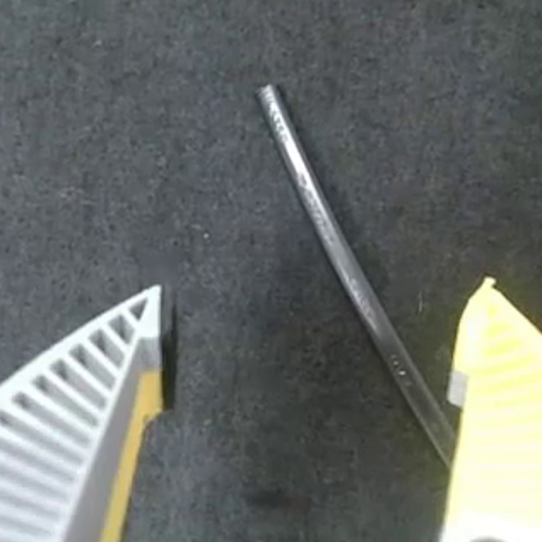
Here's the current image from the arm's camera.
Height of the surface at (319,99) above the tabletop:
0.00 m
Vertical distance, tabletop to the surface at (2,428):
0.06 m
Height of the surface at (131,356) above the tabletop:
0.05 m
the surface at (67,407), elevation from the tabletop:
0.06 m
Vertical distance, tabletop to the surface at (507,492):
0.07 m
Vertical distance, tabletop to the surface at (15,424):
0.06 m
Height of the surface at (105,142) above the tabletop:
0.00 m
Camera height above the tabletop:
0.16 m
